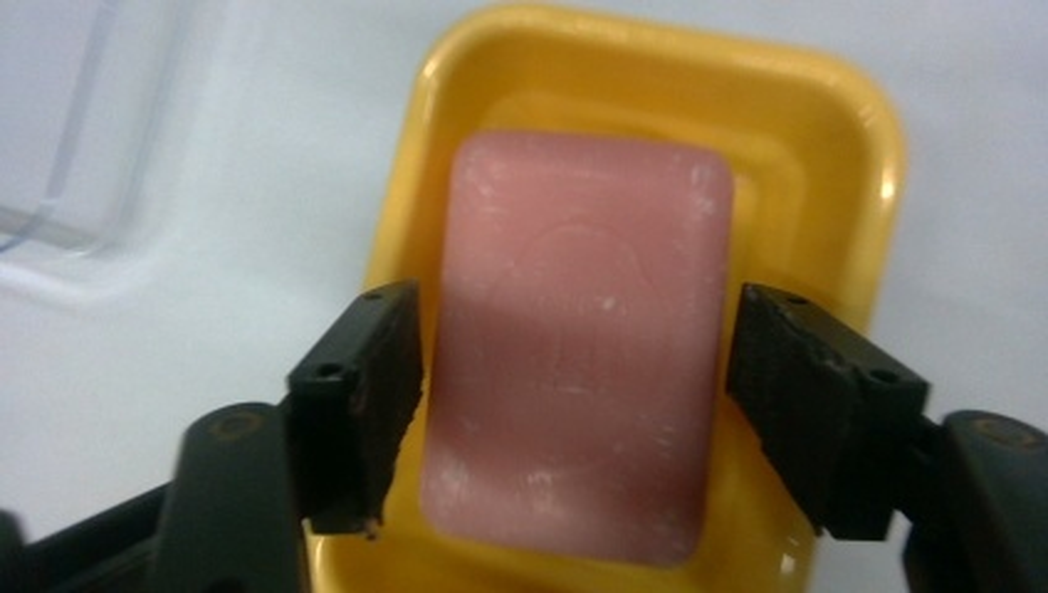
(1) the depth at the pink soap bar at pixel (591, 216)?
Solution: 3.8 inches
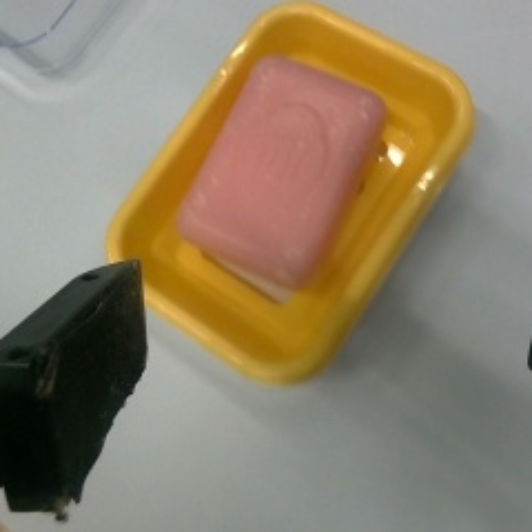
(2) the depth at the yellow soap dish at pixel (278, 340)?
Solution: 7.0 inches
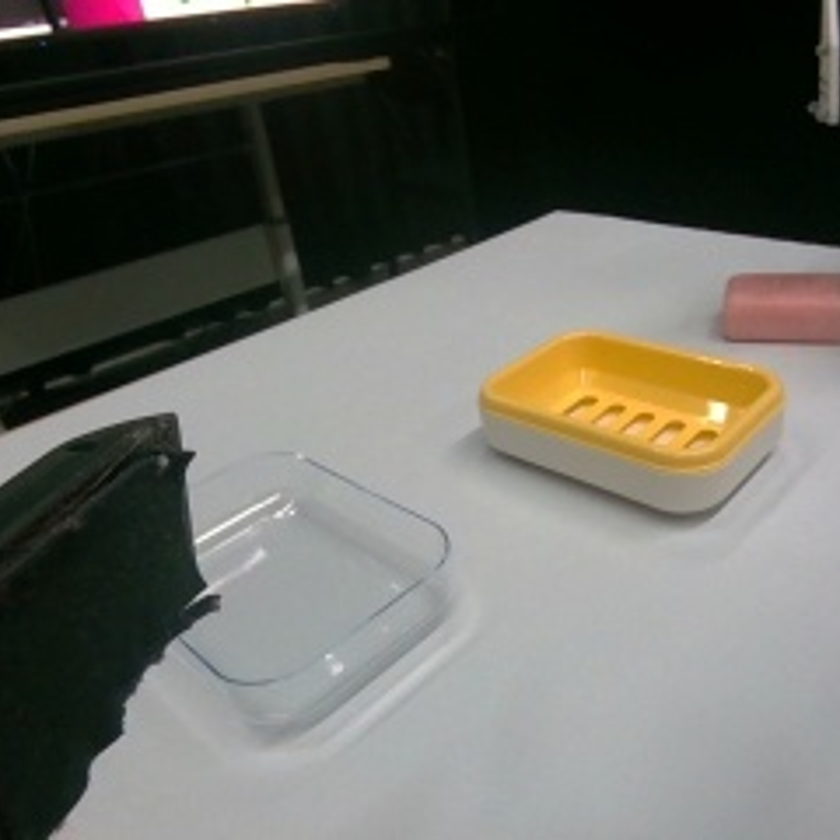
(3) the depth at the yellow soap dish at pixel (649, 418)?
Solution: 15.2 inches
